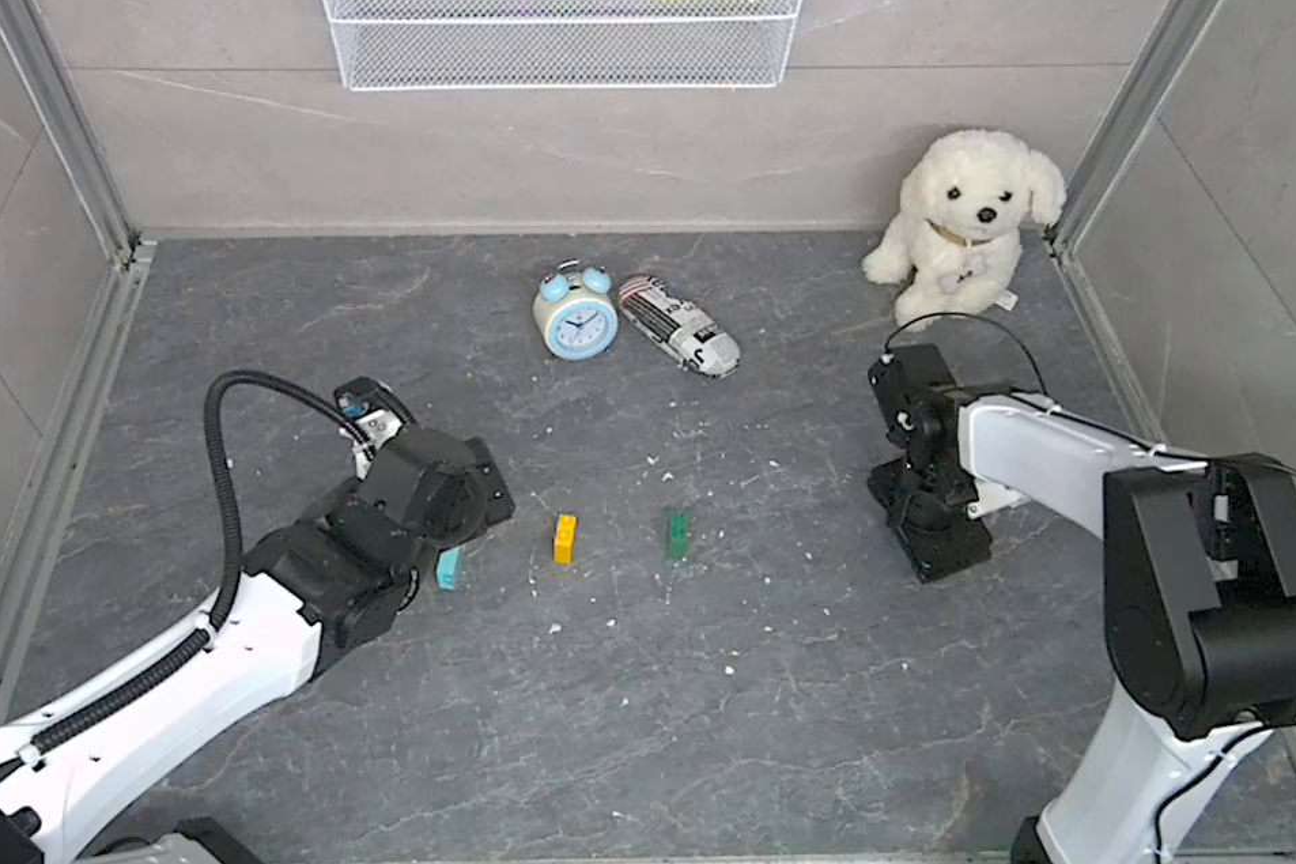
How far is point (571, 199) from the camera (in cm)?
122.8
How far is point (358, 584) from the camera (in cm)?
58.8
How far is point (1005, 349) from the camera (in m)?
1.125
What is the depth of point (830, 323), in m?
1.143
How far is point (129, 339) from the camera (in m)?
1.141
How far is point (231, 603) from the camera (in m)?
0.544
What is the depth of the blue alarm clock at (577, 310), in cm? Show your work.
Real size ≈ 11.3 cm
Endpoints: (577, 260), (577, 361)
Size in pixels = 361 - 260 = 101 px
Focal length ≈ 990 px
Depth = focal length × real size / size in pixels = 990 × 11.3 / 101 = 110.8 cm
